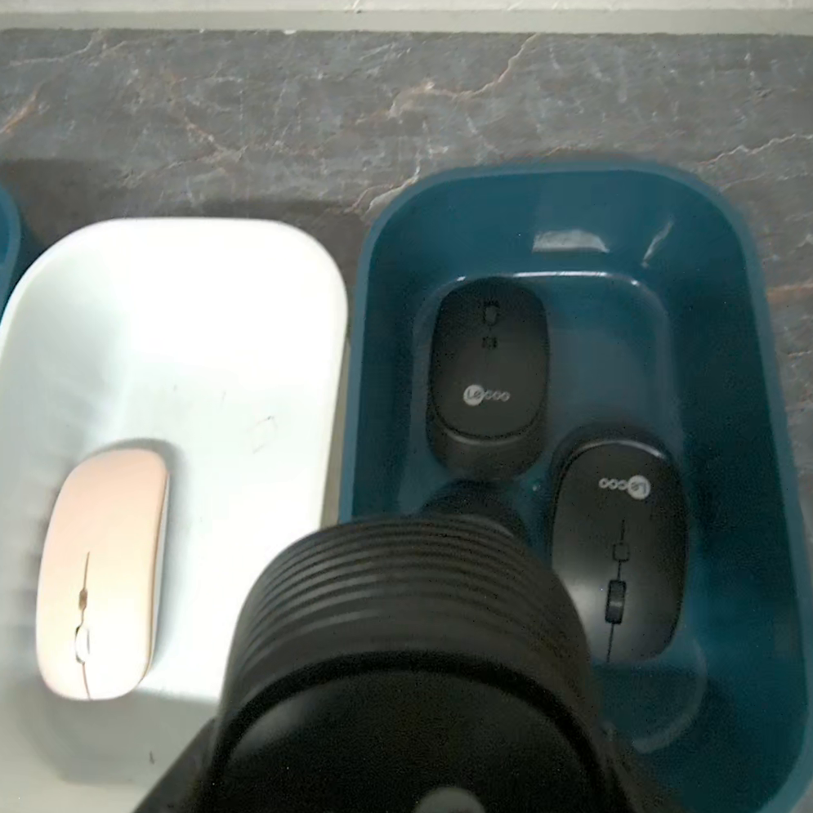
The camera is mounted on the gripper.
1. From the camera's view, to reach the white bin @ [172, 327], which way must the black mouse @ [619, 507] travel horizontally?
left
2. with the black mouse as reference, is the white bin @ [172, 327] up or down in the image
up
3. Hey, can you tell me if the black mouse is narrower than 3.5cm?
no
